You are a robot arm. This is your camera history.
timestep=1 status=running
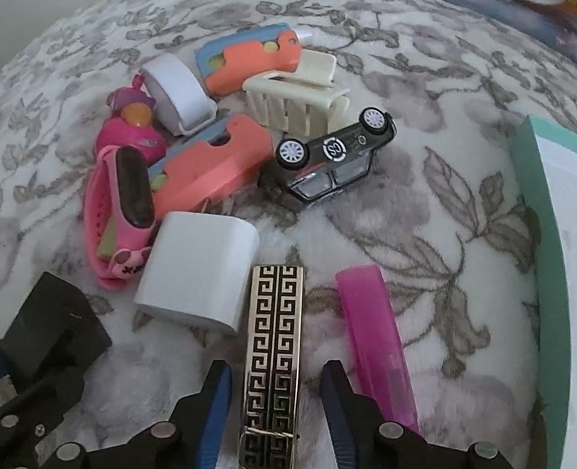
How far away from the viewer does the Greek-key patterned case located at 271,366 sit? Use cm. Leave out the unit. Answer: 10.7
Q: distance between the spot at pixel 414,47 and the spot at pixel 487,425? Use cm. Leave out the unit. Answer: 27.1
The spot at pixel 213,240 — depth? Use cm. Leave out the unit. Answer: 12.0
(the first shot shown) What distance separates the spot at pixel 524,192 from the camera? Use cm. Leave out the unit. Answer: 14.7
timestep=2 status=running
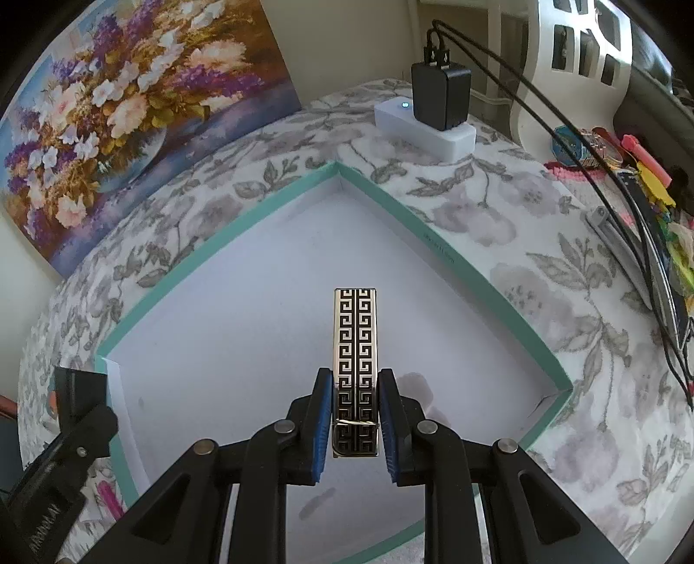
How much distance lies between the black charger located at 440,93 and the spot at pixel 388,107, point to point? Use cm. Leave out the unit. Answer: 8.7
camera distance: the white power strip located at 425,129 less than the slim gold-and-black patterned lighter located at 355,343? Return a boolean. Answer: False
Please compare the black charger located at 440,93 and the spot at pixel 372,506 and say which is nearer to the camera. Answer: spot at pixel 372,506
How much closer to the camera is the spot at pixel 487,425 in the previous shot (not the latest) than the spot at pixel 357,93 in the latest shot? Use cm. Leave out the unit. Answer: 22.3
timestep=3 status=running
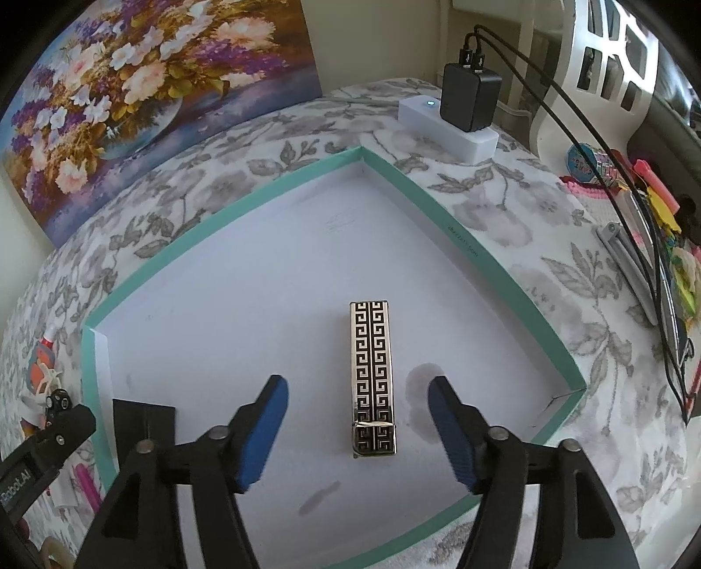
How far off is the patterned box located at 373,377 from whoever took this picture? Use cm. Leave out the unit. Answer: 12.6
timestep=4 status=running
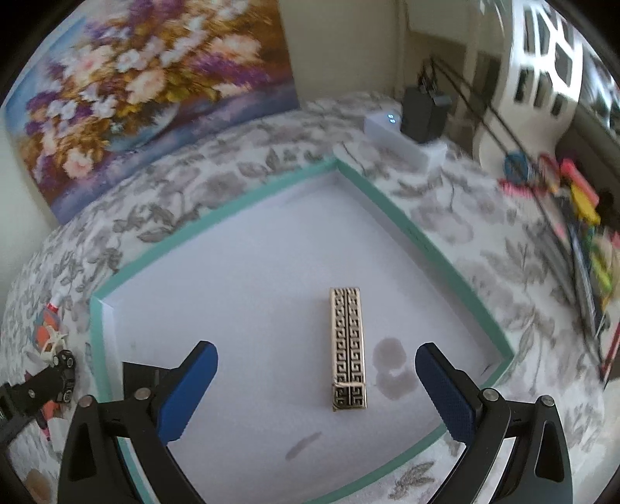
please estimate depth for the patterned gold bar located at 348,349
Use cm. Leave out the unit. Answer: 13.9
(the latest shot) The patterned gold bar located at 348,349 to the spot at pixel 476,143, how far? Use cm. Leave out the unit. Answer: 33.2
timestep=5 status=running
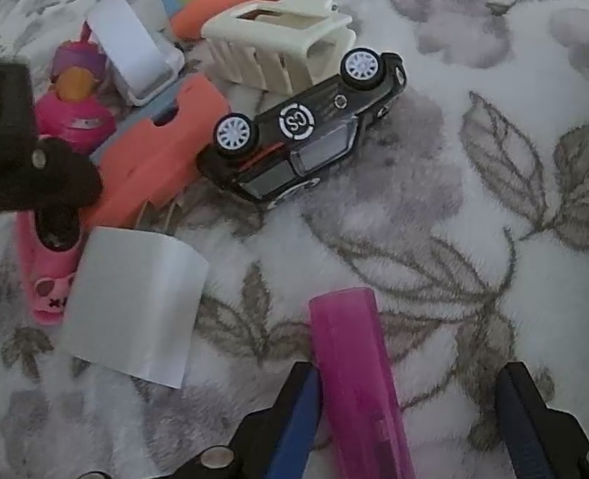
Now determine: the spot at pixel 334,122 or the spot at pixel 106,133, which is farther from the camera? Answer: spot at pixel 106,133
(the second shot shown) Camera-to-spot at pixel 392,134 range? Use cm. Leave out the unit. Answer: 24.9
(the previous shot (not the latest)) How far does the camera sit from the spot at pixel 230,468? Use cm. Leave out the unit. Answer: 11.7
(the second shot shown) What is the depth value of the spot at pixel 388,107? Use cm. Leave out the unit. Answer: 23.3
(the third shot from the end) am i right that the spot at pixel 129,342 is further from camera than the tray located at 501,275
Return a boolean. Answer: True
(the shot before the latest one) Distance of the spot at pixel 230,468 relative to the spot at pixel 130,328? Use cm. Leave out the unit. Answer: 15.4
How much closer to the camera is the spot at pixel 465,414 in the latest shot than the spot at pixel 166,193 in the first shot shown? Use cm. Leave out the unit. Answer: 3.1
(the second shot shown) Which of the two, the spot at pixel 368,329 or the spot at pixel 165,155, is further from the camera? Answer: spot at pixel 165,155
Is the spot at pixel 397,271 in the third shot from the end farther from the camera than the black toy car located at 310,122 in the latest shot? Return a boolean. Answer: True
